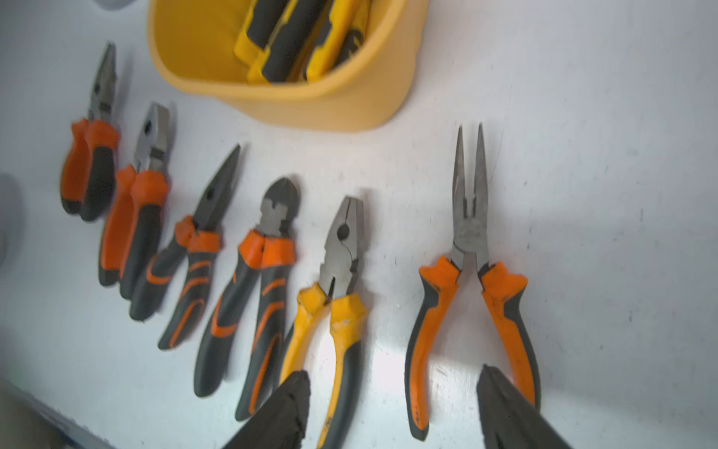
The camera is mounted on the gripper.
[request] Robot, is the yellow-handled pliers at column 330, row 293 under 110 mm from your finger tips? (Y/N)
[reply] Y
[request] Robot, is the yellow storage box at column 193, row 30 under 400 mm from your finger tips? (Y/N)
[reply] Y
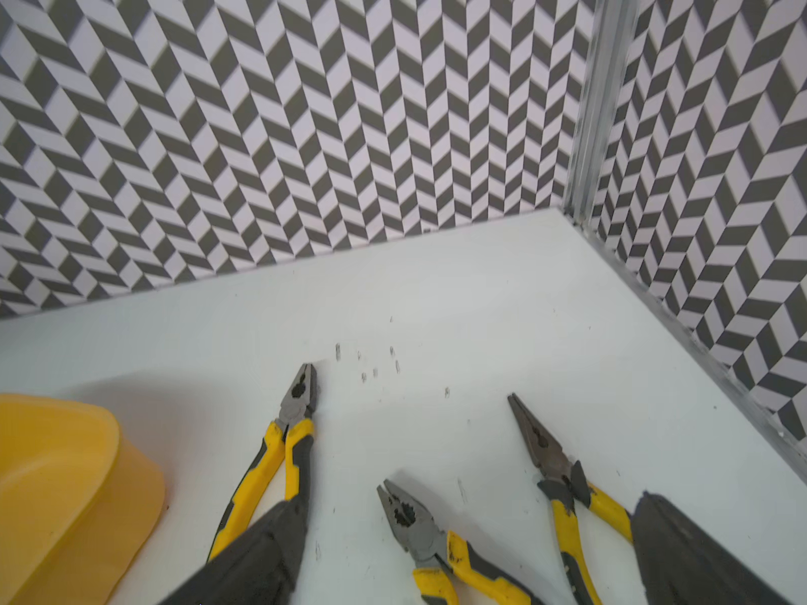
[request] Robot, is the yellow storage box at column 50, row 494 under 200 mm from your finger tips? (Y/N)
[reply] N
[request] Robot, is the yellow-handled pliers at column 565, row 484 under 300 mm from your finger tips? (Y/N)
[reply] Y
